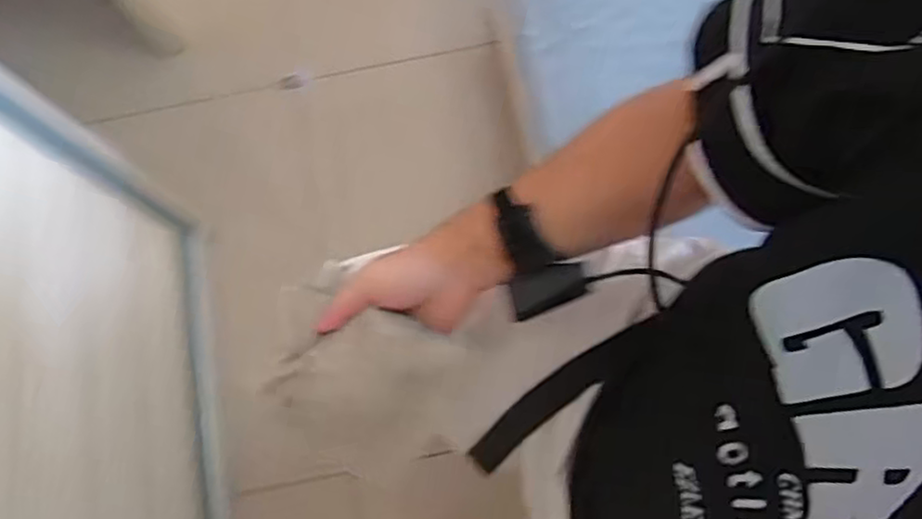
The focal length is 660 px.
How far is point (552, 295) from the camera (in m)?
0.533
